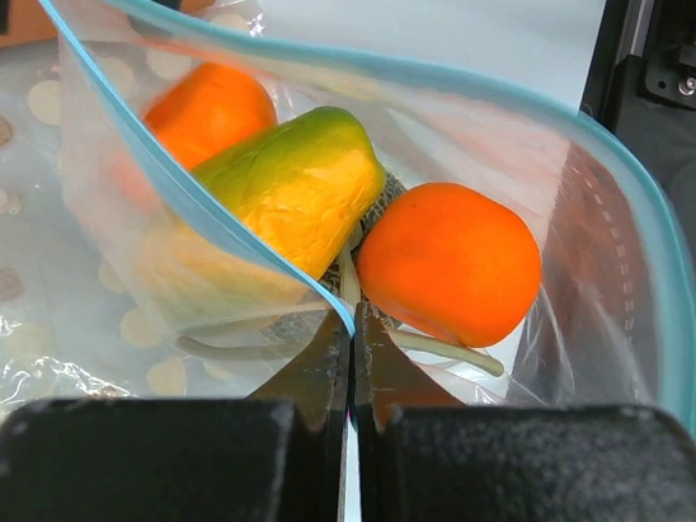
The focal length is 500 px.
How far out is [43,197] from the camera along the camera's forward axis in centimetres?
33.2

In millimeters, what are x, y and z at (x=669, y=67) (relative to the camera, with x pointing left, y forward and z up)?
(-254, 378, 152)

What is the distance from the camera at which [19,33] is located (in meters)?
0.310

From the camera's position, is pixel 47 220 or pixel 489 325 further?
pixel 47 220

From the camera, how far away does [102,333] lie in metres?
0.321

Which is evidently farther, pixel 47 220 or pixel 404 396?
pixel 47 220

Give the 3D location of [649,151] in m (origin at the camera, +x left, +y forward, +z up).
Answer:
(-0.235, 0.375, 0.085)

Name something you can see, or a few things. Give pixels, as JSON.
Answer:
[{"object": "yellow-green mango", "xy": [287, 192]}, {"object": "light-blue zipper", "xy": [142, 136]}]

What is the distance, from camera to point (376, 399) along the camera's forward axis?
7.9cm

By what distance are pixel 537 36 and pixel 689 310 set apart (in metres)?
0.241

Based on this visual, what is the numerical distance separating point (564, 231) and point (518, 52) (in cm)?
14.5

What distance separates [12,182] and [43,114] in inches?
1.99

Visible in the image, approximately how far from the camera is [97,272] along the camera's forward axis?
1.075 ft

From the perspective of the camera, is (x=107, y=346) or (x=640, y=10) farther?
(x=640, y=10)

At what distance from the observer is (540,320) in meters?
0.374

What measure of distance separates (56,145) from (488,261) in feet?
0.974

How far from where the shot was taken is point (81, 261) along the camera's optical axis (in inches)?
12.92

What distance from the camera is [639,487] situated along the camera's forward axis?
0.099 ft
